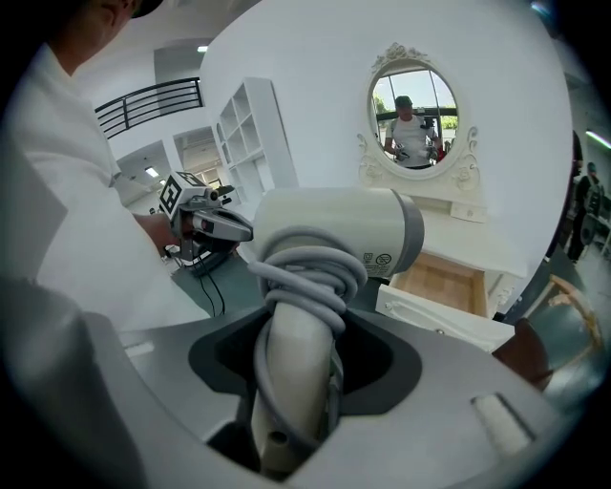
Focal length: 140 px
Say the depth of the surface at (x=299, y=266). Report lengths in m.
0.082 m
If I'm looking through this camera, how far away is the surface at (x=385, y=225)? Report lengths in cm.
9.1 cm
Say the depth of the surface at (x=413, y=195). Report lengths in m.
0.590 m
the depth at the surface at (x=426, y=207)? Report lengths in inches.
24.6 in
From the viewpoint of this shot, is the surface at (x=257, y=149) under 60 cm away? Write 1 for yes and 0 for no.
0
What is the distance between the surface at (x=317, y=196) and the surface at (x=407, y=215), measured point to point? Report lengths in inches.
2.6 in
